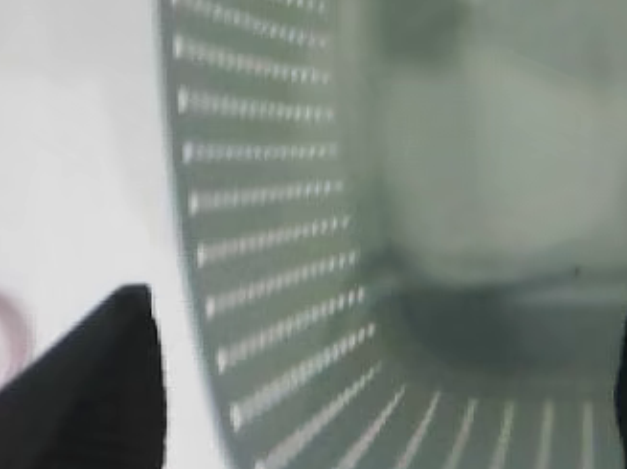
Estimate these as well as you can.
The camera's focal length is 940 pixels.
What distance separates the green basket @ (259,69) from the camera? -> 0.240 metres
Depth estimate for the surface at (277,393), please. -> 0.216 metres
What's the range from the camera to the surface at (403,314)? -> 0.274 metres
How far from the surface at (198,14) is the green basket @ (259,69)? -> 0.029 metres
What's the length of the vector from the surface at (522,54) to the surface at (386,224)? -> 0.063 metres
What's farther from the viewpoint: the surface at (236,314) or the surface at (386,224)? -> The surface at (386,224)
